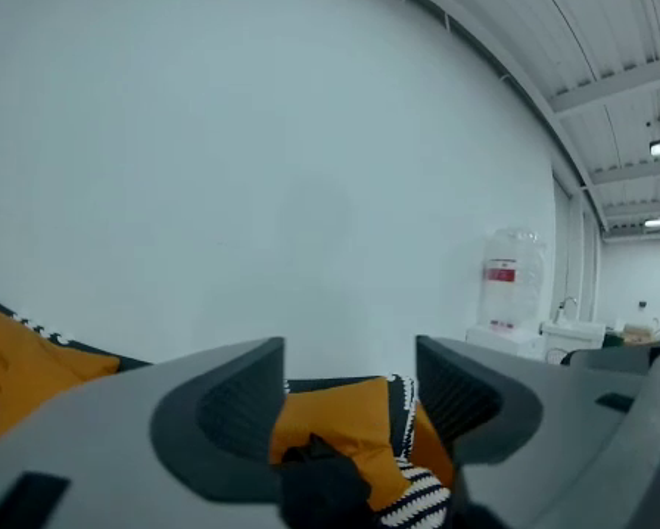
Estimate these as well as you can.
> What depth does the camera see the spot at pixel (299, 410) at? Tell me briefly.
It's about 52.8 centimetres away.
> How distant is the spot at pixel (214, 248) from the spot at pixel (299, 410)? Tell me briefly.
Around 47.2 centimetres, point to point.
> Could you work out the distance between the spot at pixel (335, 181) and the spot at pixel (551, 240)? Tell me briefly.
About 206.9 centimetres apart.
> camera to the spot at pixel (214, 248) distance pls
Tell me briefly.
The spot at pixel (214, 248) sits about 56.7 centimetres away.
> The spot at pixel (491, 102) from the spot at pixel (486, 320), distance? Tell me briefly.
It comes to 139.4 centimetres.
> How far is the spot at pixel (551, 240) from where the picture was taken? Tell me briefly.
The depth is 142.4 centimetres.
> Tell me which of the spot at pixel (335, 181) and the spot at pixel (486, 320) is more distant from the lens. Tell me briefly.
The spot at pixel (486, 320), by depth.
